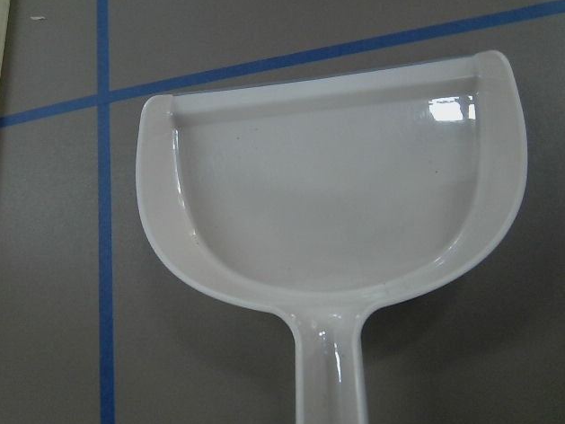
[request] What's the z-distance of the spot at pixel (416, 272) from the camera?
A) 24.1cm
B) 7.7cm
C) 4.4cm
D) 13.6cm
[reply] A
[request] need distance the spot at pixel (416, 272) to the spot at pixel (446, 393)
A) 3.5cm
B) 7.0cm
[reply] B
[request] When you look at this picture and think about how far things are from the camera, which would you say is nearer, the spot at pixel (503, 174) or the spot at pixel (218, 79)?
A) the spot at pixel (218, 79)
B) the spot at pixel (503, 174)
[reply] B
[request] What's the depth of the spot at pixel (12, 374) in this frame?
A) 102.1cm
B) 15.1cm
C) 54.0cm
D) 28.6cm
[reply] D
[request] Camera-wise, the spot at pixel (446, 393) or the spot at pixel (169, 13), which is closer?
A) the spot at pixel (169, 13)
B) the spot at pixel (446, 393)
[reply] B
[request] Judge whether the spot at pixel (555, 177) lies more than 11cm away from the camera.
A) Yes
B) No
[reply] A
